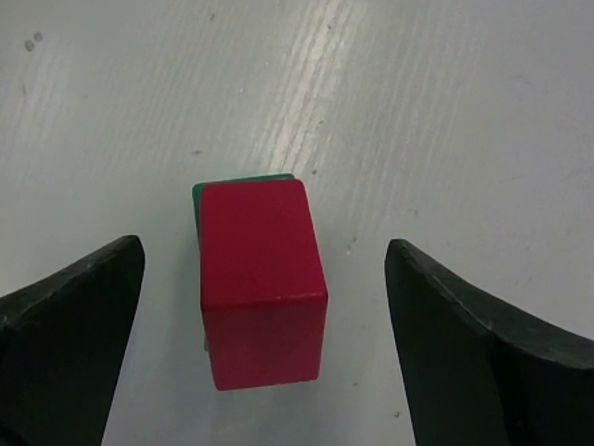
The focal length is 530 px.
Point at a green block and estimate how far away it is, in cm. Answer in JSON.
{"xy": [196, 199], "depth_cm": 15.3}
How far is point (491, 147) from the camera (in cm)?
23.5
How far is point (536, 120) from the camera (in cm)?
23.7
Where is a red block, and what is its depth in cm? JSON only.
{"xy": [262, 274], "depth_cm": 12.6}
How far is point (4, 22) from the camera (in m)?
0.220
